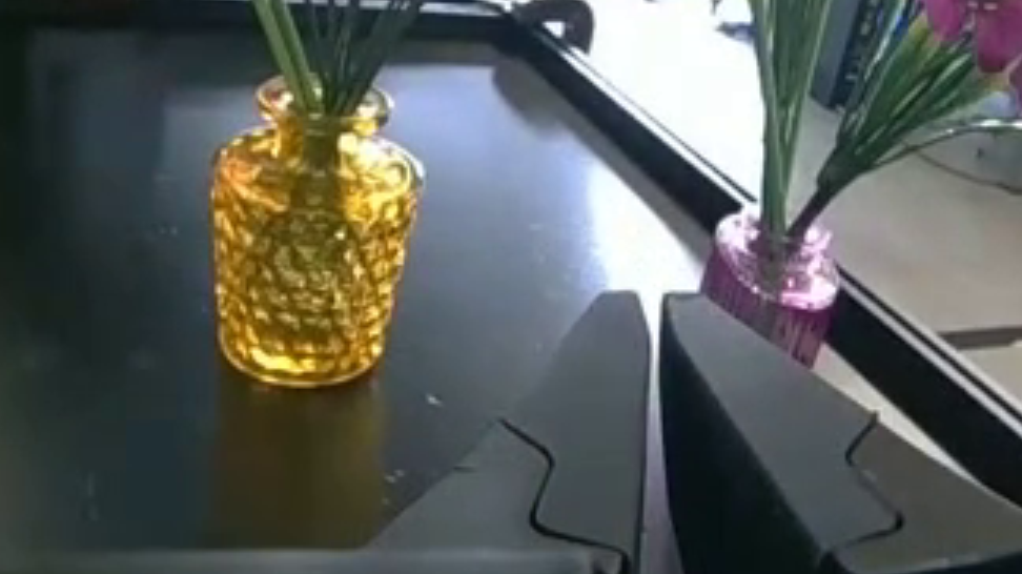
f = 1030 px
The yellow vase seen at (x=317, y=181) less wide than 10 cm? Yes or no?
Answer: Yes.
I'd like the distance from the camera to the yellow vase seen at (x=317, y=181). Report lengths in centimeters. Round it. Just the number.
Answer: 34
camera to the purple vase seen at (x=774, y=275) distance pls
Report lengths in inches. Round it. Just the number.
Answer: 14
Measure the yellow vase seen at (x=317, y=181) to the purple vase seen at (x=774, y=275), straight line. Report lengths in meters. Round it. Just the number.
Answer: 0.16
